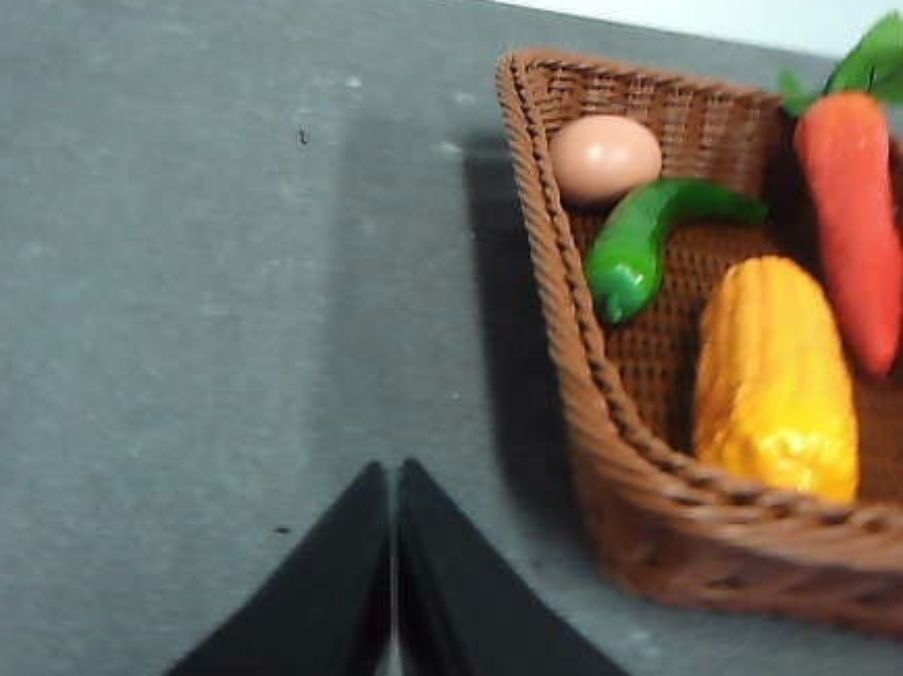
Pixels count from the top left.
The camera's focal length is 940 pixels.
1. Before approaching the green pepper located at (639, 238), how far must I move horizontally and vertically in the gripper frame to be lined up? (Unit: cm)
Right: 9.5cm, down: 5.1cm.
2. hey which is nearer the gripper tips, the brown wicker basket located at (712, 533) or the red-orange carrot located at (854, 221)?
The brown wicker basket.
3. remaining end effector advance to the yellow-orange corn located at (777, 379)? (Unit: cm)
14.4cm.
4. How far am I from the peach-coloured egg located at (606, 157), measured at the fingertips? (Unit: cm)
33.2cm.
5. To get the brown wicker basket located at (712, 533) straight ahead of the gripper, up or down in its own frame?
Down.
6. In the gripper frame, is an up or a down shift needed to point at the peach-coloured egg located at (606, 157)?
Down.
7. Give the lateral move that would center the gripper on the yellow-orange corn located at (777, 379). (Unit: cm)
Right: 11.1cm.
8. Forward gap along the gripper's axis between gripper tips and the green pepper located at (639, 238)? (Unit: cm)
24.5cm.
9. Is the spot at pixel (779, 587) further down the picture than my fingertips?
Yes.
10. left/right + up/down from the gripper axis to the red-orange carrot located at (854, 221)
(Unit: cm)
Right: 19.5cm, down: 5.6cm.
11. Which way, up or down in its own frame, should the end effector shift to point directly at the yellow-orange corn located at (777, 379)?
Down.
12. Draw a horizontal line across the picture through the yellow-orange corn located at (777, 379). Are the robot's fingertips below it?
Yes.
